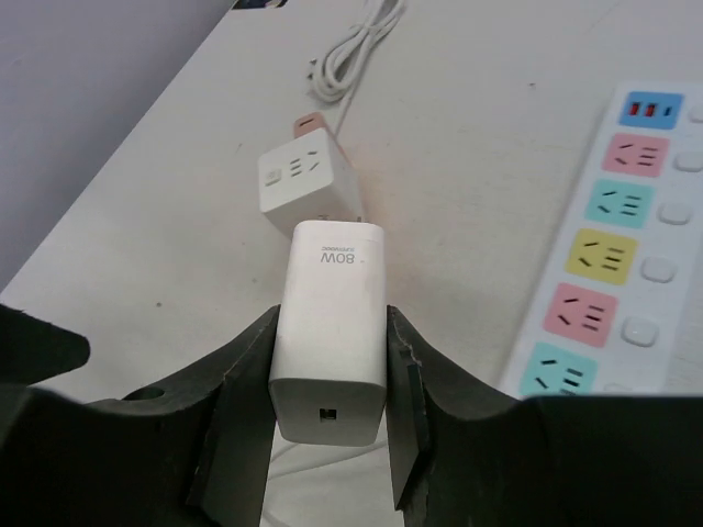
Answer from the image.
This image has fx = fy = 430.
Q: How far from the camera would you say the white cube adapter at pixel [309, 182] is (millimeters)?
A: 297 mm
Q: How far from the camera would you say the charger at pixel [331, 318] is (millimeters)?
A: 119 mm
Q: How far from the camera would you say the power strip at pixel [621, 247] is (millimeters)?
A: 265 mm
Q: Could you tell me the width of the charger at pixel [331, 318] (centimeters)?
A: 3.0 cm
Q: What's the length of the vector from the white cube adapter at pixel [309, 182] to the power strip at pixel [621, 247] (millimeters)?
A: 205 mm
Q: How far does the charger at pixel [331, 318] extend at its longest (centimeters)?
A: 7.1 cm
